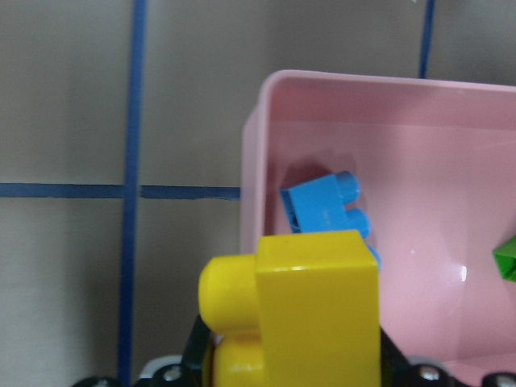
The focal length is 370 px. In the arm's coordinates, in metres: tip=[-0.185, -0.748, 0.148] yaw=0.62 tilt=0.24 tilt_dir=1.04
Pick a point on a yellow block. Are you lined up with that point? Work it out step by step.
Yellow block: at (314, 315)
Going straight down, the gripper lands at: (289, 329)
Gap right in the picture ≈ -0.002 m
Gap up in the picture ≈ 0.019 m
Picture right, in the arm's axes = (cos(yaw), sin(yaw)) = (cos(0.62), sin(0.62)) = (0.814, 0.581)
Picture up, in the arm's axes = (-sin(yaw), cos(yaw)) = (-0.581, 0.814)
Move = gap right * picture right + gap up * picture up = -0.002 * (0.814, 0.581) + 0.019 * (-0.581, 0.814) = (-0.013, 0.014) m
Target = tip + move = (-0.185, -0.748) + (-0.013, 0.014) = (-0.198, -0.734) m
Distance to move = sqrt((-0.013)^2 + 0.014^2) = 0.019 m
Lined up (within 0.02 m)? 0.019 < 0.02, so yes
